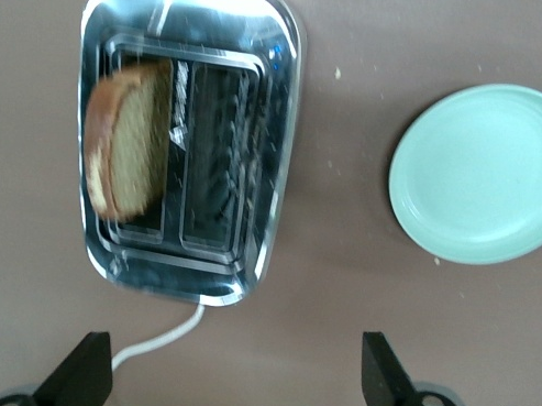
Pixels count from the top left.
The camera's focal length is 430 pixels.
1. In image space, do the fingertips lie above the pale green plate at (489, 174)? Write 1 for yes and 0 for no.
0
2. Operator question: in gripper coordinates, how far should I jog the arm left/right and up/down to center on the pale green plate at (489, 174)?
25.6 centimetres right and 4.1 centimetres up
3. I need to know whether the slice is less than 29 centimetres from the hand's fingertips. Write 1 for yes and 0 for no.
1
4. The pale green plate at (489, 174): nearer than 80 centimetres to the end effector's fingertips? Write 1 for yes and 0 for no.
1
